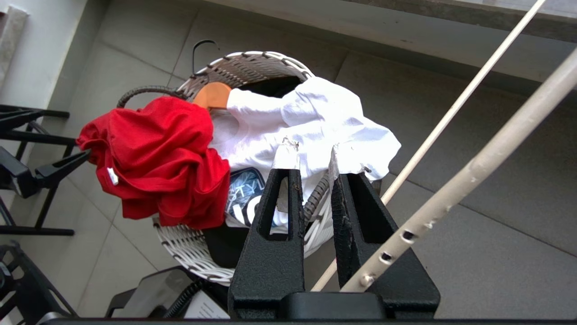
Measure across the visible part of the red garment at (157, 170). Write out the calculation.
True size ~ 15.9 cm
Endpoints: (105, 191), (212, 149)
Size in pixels = sqrt((212 - 105)**2 + (191 - 149)**2) = 115 px
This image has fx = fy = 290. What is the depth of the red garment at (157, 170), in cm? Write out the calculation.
Depth = focal length * true size / size in pixels = 290 * 15.9 / 115 = 40.1 cm
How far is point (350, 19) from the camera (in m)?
0.586
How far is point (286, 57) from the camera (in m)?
0.401
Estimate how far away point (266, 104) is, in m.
0.394
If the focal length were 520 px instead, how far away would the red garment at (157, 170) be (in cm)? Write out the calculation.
Depth = focal length * true size / size in pixels = 520 * 15.9 / 115 = 71.9 cm
